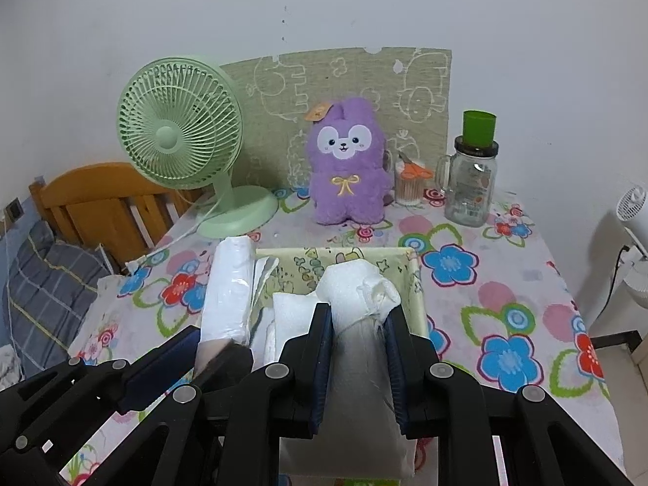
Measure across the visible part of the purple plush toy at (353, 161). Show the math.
Real span: about 12.0 cm
Edges: (311, 165), (382, 159)
Span in pixels = sqrt((382 - 311)^2 + (165 - 159)^2) = 71 px
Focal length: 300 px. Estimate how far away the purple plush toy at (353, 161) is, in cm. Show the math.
Depth = focal length * real span / span in pixels = 300 * 12.0 / 71 = 50.7 cm
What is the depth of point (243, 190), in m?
0.604
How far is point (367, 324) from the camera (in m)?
0.107
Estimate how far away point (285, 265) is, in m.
0.318
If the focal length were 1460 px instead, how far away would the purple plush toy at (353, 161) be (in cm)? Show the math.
Depth = focal length * real span / span in pixels = 1460 * 12.0 / 71 = 246.8 cm
